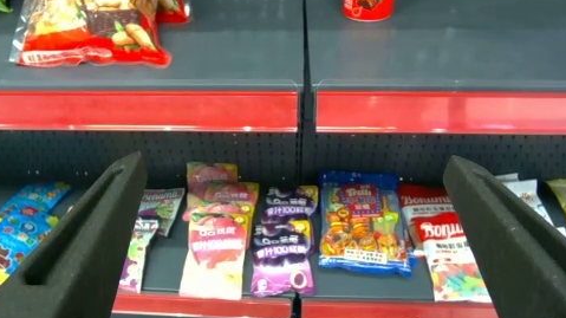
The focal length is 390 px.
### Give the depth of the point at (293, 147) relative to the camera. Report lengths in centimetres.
80.8 centimetres

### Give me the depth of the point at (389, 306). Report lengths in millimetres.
645 millimetres

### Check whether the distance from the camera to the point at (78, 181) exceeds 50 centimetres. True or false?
true

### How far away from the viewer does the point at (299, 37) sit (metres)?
0.478 metres

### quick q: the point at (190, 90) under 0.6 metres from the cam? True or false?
true

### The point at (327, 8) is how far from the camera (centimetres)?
54.9 centimetres

